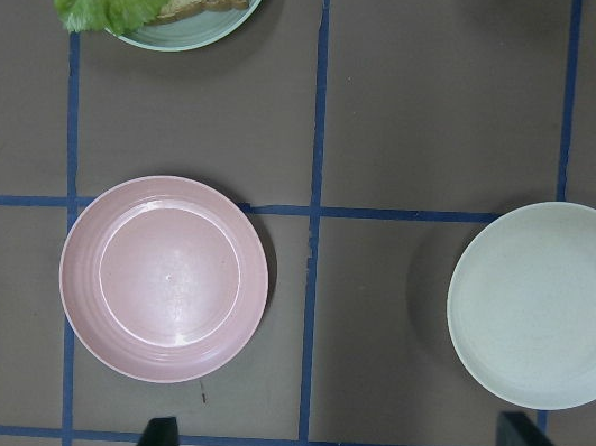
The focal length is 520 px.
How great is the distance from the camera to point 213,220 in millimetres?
517

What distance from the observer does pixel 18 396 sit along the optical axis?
0.526 metres

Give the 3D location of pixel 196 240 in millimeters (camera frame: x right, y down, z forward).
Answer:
(-101, 17, 520)

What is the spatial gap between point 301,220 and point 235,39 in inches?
7.43

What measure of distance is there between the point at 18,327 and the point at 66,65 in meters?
0.269

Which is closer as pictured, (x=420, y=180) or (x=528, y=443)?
(x=528, y=443)

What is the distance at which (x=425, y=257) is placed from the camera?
0.522 metres

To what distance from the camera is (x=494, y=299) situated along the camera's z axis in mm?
515

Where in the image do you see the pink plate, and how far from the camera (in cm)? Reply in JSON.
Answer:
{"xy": [164, 278], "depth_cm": 52.1}

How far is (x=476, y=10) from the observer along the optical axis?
20.31 inches

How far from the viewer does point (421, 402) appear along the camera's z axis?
20.72 inches

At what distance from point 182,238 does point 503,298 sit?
32.5cm

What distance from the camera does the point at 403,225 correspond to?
1.711ft

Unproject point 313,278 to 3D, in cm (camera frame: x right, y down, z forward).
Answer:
(1.6, 5.6, 52.3)

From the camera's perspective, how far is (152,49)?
515mm

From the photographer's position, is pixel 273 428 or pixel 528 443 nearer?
pixel 528 443

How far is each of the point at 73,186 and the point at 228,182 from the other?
0.155 meters
